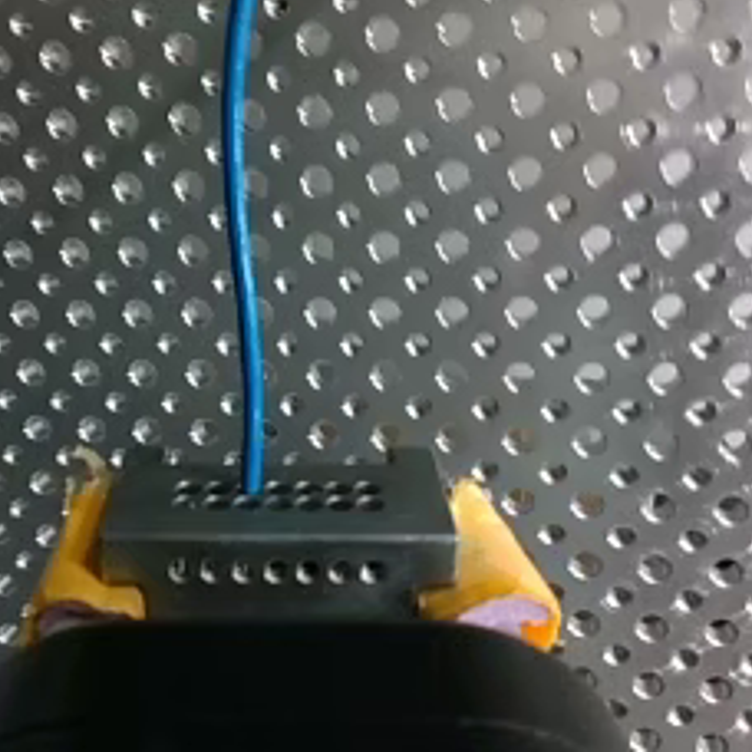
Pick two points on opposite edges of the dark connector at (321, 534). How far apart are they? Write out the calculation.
True size ≈ 4.1 cm
Opposite edges: (100, 534), (453, 534)
Size in pixels = 453 − 100 = 353 px
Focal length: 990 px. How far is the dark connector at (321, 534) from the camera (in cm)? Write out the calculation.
Depth = focal length × true size ÷ size in pixels = 990 × 4.1 ÷ 353 = 11.5 cm
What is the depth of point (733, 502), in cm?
29.6
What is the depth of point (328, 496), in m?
0.121
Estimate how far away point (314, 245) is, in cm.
30.3
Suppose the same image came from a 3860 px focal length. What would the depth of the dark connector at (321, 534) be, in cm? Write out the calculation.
Depth = focal length × true size ÷ size in pixels = 3860 × 4.1 ÷ 353 = 44.8 cm
